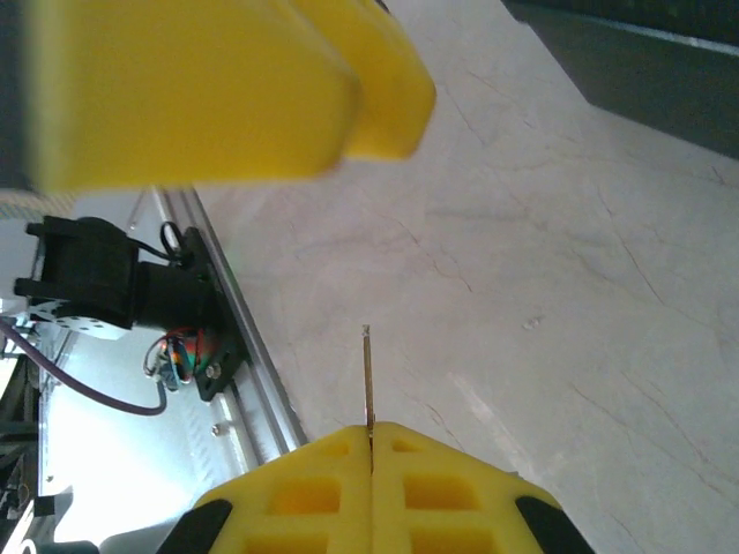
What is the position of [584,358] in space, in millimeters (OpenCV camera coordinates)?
(95, 34, 195)

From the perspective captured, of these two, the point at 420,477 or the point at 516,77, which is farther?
the point at 516,77

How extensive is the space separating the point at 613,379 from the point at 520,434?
0.049m

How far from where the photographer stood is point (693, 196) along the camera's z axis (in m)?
0.178

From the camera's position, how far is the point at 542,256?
0.217 m

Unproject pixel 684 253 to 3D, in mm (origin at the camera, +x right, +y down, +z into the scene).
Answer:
(126, -10, 176)

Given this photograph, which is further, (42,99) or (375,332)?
(375,332)

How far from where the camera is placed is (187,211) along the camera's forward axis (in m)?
0.536

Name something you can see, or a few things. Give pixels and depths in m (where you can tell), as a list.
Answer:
- marbled table (553, 347): 0.205 m
- dark box (647, 58): 0.135 m
- rail (249, 368): 0.375 m
- key (368, 386)

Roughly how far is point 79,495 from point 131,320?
0.393 m

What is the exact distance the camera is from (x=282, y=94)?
0.185 feet

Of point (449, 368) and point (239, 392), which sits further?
point (239, 392)

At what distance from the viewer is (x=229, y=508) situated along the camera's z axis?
2.41 inches

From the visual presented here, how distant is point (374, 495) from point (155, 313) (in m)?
0.379

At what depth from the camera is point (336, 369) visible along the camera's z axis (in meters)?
0.303

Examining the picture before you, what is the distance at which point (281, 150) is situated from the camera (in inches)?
2.37

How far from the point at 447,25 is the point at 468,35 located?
0.073 ft

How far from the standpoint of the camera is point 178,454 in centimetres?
43.2
